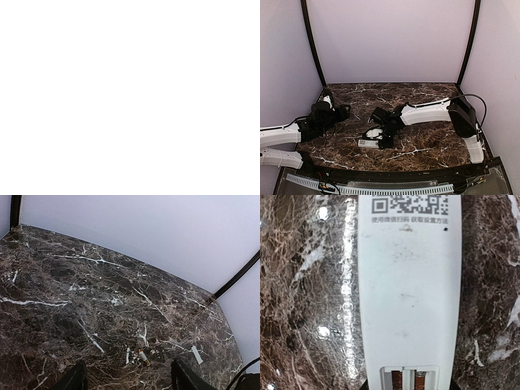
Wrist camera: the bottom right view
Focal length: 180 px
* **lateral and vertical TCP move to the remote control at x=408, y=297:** 0.000 m to the left, then 0.059 m up
